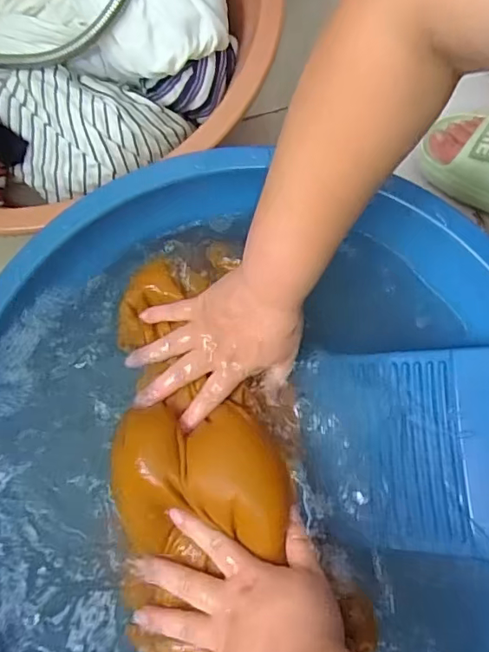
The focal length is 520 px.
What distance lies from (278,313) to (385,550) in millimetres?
196

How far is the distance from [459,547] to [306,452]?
133 mm

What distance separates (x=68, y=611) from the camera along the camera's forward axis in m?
0.396

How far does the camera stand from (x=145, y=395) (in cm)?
43.4

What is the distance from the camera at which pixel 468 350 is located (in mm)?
426

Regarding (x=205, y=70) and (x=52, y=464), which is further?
(x=205, y=70)

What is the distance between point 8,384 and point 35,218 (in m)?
0.144

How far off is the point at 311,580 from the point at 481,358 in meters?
0.212

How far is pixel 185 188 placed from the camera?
44.8 cm

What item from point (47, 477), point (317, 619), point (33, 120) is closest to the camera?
point (317, 619)

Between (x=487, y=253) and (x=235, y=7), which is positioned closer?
(x=487, y=253)

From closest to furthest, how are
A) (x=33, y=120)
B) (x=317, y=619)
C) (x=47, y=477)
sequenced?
(x=317, y=619)
(x=47, y=477)
(x=33, y=120)

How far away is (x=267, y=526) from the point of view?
0.391 meters

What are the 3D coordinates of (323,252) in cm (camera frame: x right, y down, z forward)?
(5.5, -5.2, 35.3)

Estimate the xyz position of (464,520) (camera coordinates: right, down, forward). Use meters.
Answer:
(0.166, 0.144, 0.408)

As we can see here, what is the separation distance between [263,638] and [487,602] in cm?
17.2

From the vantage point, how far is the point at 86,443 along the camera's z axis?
1.364 ft

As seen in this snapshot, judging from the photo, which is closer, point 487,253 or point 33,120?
point 487,253

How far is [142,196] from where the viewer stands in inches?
17.27

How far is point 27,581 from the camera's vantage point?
0.395 meters

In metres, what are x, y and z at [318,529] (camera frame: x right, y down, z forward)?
(0.054, 0.145, 0.394)

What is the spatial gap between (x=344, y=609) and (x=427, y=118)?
33.2 centimetres

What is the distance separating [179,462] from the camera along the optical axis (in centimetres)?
39.8
